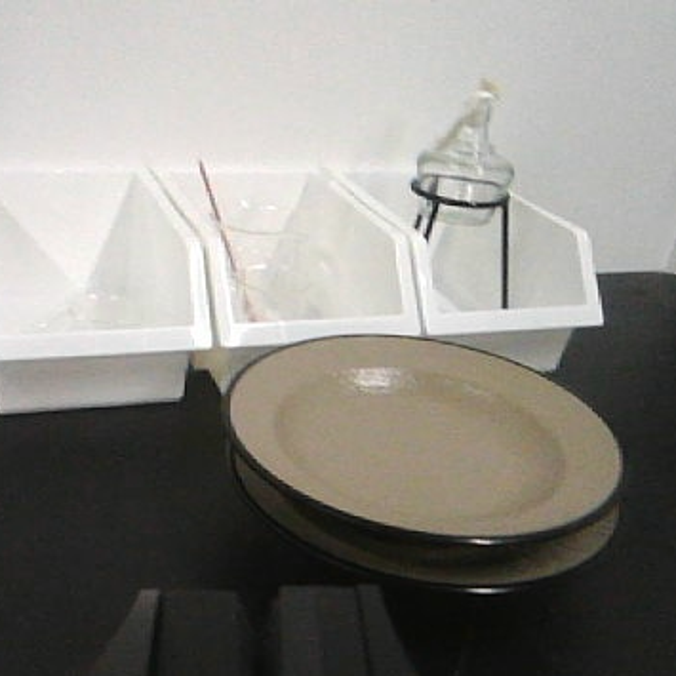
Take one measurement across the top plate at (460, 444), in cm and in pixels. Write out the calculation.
Actual size: about 21.8 cm
Opposite edges: (226, 398), (620, 477)
Apparent size = sqrt((620 - 226)^2 + (477 - 398)^2) = 402 px
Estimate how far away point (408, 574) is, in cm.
44.8
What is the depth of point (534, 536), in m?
0.45
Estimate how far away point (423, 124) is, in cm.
85.6
